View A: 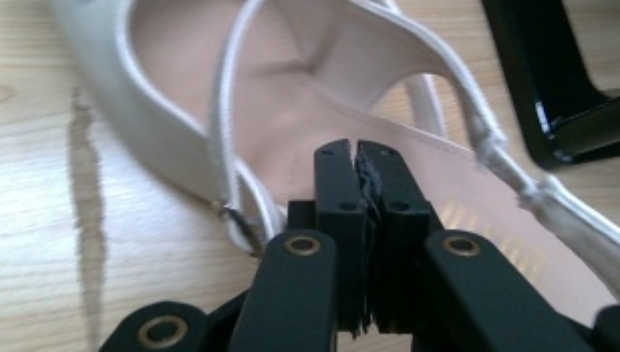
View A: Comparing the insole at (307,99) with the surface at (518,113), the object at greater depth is the surface at (518,113).
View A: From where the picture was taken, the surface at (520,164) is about 0.198 meters away.
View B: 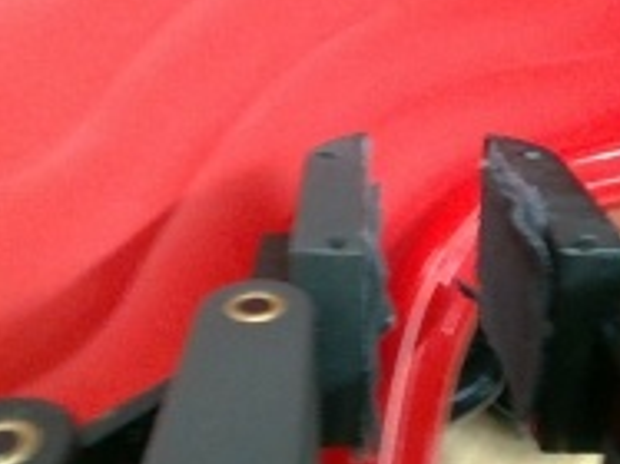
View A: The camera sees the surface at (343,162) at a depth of 0.104 meters.
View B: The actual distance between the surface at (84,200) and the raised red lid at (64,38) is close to 0.023 meters.
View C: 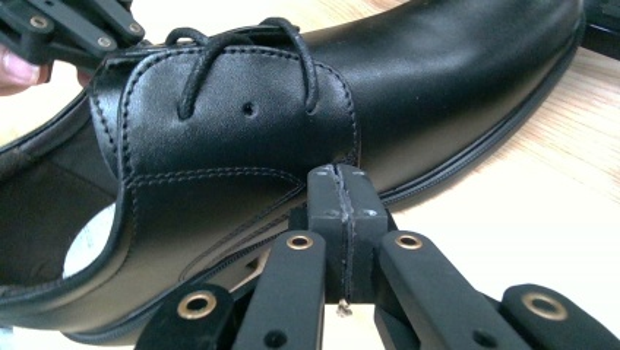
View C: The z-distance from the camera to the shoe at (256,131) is 0.090 meters.
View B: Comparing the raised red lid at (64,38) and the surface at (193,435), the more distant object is the raised red lid at (64,38).
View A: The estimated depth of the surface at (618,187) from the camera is 0.212 meters.
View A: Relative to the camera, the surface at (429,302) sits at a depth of 0.073 meters.
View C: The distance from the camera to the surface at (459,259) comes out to 0.140 meters.
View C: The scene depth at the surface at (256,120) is 0.090 meters.
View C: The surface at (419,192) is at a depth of 0.150 meters.
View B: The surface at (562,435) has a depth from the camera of 0.082 meters.
